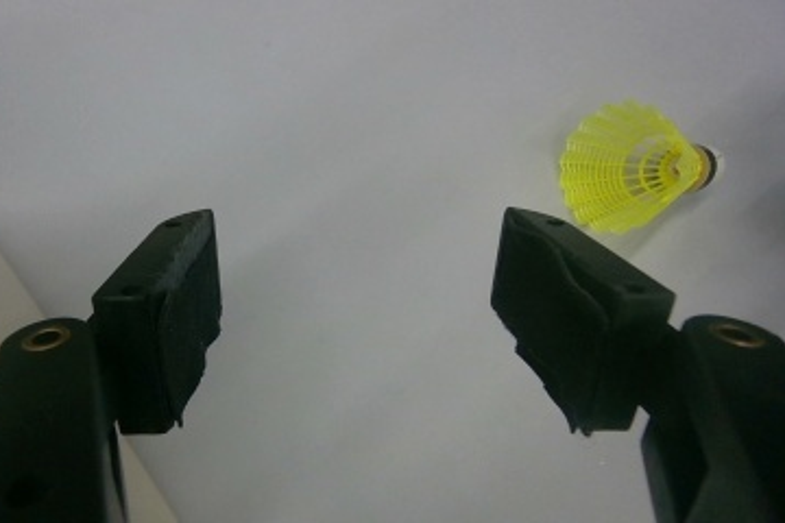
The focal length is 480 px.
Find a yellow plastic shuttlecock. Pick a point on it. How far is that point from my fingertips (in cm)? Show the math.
Where the fingertips would meet: at (345, 241), depth ≈ 10.8 cm
Yellow plastic shuttlecock: at (631, 164), depth ≈ 25.8 cm
Forward = object depth - fingertip depth = 25.8 - 10.8 = 15.0 cm
Right of the fingertips ≈ 16.4 cm
Down from the fingertips ≈ -4.9 cm
Straight-line distance = √(forward² + right² + down²) = √(15.0² + 16.4² + (-4.9)²) = 22.8 cm
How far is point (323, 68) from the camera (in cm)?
27.5
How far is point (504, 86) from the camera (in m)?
0.28
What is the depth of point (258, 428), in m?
0.23
